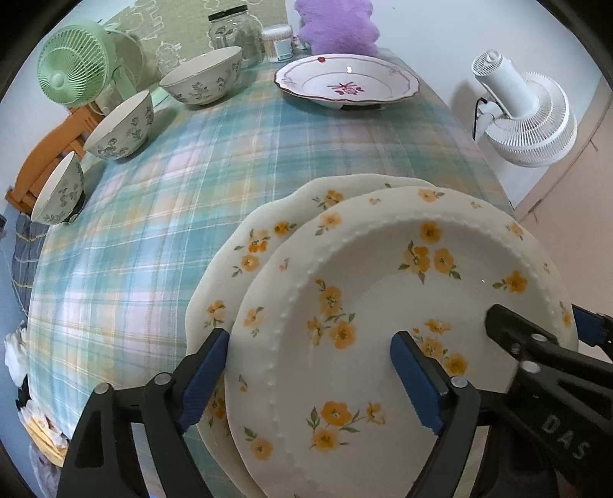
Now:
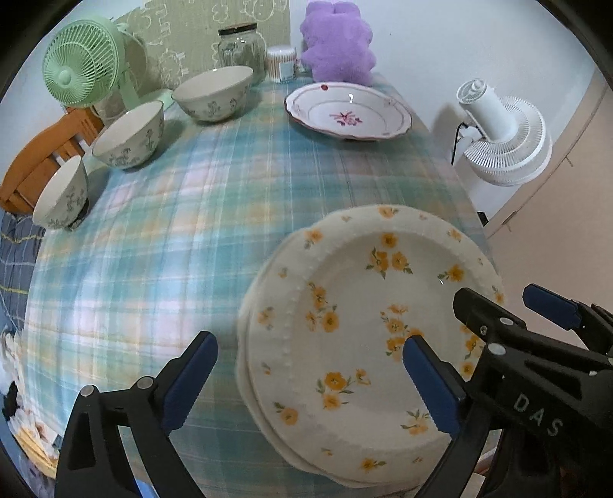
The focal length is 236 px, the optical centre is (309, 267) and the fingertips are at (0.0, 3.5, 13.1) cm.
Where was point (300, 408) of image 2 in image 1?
[277, 442]
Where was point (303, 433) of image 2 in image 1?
[274, 473]
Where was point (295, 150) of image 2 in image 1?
[285, 123]
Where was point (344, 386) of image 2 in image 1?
[348, 422]
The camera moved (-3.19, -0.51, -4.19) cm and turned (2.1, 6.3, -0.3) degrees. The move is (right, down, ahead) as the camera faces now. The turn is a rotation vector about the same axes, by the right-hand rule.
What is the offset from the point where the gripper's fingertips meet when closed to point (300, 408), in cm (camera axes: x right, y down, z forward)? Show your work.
In image 1: (277, 442)
Lens distortion: too large to triangulate
Depth ~ 12.4 cm
Right of the camera ~ -0.5 cm
Down from the camera ~ 8.5 cm
From the fingertips = (right, down, depth) - fingertips = (-0.5, 8.5, 12.4) - (0.0, 3.5, 13.1) = (-0.5, 5.0, -0.7) cm
Between the fingers? no
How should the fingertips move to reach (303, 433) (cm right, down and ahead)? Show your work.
In image 1: (274, 473)
Lens distortion: too large to triangulate
Depth ~ 11.4 cm
Right of the camera ~ -0.3 cm
Down from the camera ~ 9.7 cm
From the fingertips = (right, down, depth) - fingertips = (-0.3, 9.7, 11.4) - (0.0, 3.5, 13.1) = (-0.3, 6.2, -1.7) cm
Between the fingers? no
